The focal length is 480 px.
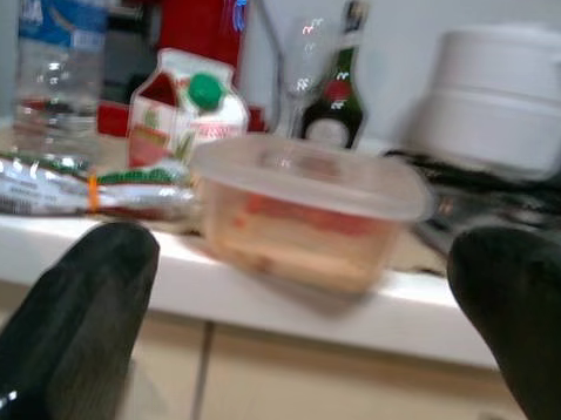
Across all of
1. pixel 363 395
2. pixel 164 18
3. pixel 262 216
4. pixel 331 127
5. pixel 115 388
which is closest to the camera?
pixel 115 388

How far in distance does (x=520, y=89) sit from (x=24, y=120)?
52.2 centimetres

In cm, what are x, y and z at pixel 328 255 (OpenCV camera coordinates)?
(2.5, 2.4, 25.7)

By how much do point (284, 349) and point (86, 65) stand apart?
249 mm

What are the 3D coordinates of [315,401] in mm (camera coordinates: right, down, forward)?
(22, 122, 304)

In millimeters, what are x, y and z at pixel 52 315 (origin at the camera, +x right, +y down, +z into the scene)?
(-30, 14, 61)

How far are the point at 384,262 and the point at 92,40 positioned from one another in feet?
0.856

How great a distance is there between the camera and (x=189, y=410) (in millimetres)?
309

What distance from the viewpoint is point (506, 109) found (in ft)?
1.862

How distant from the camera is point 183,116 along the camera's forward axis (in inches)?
13.35

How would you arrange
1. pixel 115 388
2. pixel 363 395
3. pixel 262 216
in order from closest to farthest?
pixel 115 388, pixel 262 216, pixel 363 395

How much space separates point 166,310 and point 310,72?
482 mm

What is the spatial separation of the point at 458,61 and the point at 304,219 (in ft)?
1.479

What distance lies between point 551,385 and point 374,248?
0.178 meters

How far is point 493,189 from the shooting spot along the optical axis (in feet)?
1.654

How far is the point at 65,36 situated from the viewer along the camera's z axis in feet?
1.082

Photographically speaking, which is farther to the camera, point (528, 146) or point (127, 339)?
point (528, 146)

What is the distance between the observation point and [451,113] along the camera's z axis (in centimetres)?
60.3

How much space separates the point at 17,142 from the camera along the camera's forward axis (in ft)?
1.191

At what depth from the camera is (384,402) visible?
30.2cm

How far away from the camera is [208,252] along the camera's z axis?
0.274 metres

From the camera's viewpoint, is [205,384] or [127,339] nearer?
[127,339]

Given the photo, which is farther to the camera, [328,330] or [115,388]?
[328,330]
